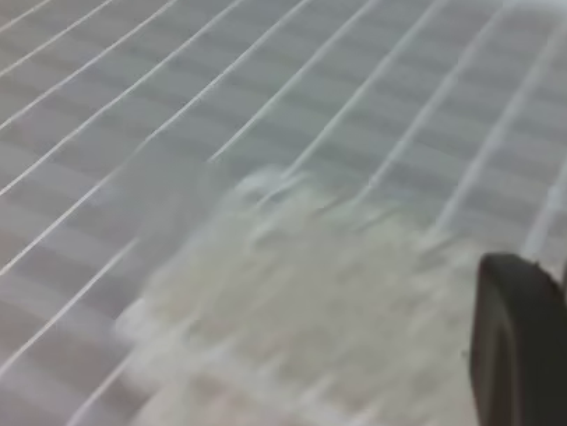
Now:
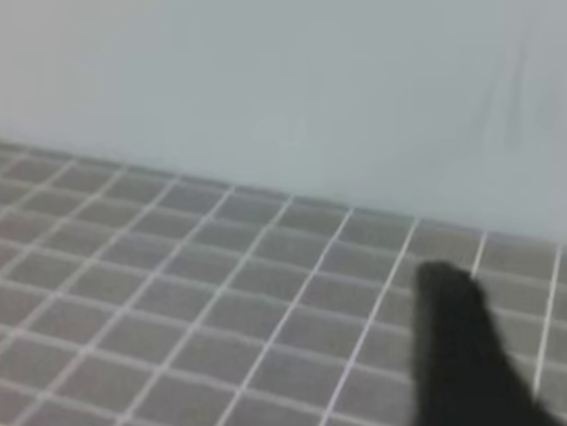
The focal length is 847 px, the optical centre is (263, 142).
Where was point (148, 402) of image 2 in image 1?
[398, 175]
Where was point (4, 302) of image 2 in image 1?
[255, 81]
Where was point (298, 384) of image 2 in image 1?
[535, 171]
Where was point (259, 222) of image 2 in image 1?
[482, 23]
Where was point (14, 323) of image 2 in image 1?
[267, 100]
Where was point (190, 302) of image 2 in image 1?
[424, 92]
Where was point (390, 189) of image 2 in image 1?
out of view
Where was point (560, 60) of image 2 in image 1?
out of view
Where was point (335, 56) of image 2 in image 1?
out of view
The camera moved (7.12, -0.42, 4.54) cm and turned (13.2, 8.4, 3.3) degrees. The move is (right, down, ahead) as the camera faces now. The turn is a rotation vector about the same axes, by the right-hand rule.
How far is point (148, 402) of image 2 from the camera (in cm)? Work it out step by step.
Match in image 1: (398, 175)
Lens distortion: small
With the camera's turn undone = (398, 175) rotated by (-13.2, -8.4, -3.3) degrees = (282, 370)
Parallax in x = 282 − 148 = 134 px
Pixels from centre = 282 − 263 = 19 px
Depth = (focal length × move right − pixels from centre × move ahead) / parallax = (847 × 7.12 − 19 × 4.54) / 134 = (6030.64 − 86.26) / 134 = 5944.38 / 134 = 44.4 cm
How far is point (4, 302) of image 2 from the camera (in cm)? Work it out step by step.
Match in image 1: (255, 81)
Lens distortion: small
With the camera's turn undone = (255, 81) rotated by (-13.2, -8.4, -3.3) degrees = (131, 282)
Parallax in x = 131 − 4 = 127 px
Pixels from centre = 131 − 263 = -132 px
Depth = (focal length × move right − pixels from centre × move ahead) / parallax = (847 × 7.12 − (-132) × 4.54) / 127 = (6030.64 − (-599.28)) / 127 = 6629.92 / 127 = 52.2 cm
